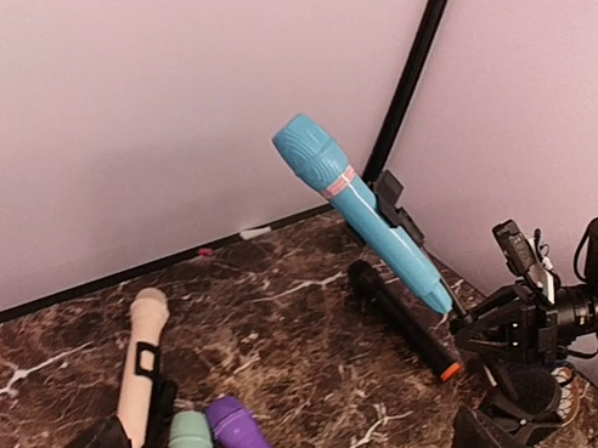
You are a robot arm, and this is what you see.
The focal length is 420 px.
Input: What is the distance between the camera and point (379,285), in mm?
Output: 651 millimeters
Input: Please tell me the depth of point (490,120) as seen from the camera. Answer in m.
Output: 0.755 meters
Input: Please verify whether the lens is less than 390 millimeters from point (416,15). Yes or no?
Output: no
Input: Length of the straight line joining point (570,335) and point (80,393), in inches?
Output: 21.2 inches
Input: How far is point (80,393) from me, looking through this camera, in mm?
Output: 401 millimeters
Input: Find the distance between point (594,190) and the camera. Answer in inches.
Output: 25.0 inches
